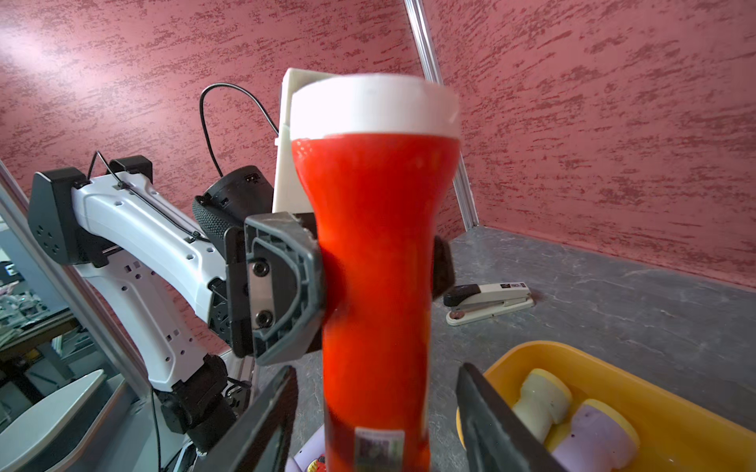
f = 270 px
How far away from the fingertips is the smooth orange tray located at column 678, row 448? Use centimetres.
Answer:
32.4 centimetres.
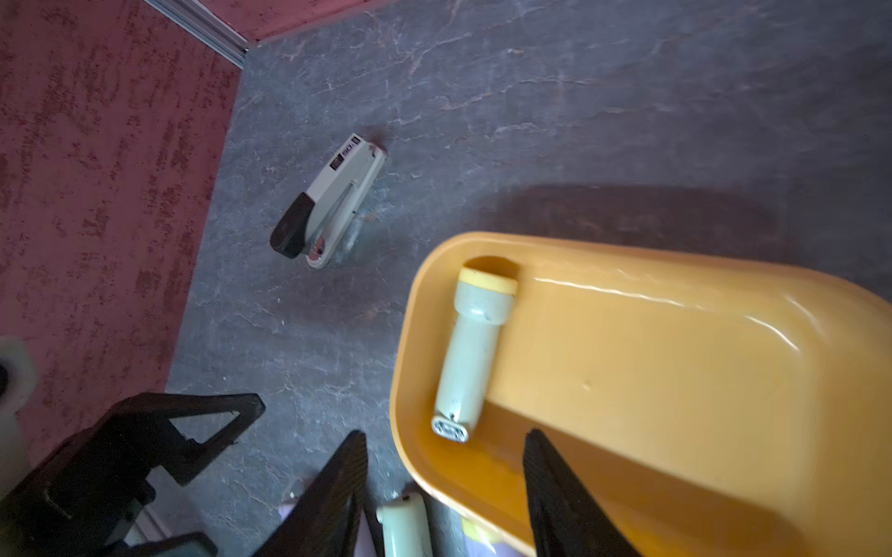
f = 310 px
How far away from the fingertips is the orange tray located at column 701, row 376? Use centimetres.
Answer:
18.9 centimetres.
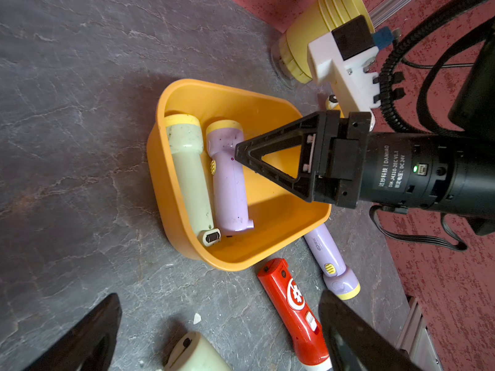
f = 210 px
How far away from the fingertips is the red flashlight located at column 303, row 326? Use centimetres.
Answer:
20.0 centimetres.
